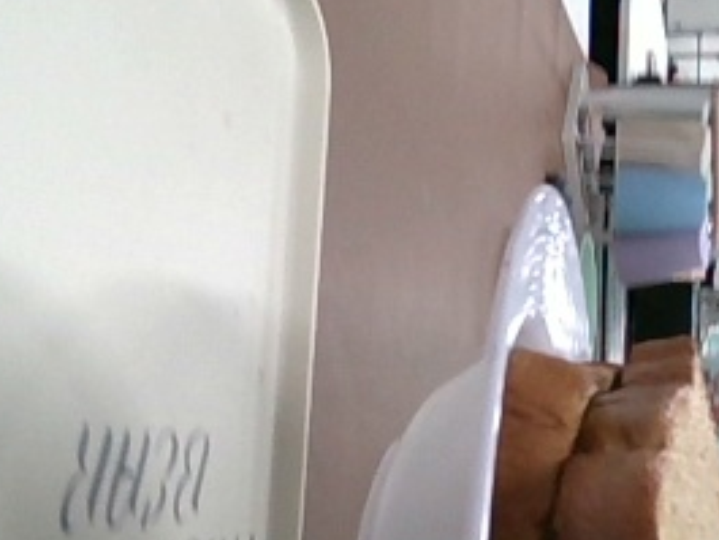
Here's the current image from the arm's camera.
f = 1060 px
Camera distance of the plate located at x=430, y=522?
7.1 in
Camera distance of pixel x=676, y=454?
8.0 in
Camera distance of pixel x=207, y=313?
14.7 in
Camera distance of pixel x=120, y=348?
12.7 in
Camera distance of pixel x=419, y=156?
24.8 in
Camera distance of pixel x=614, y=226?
46.3 in
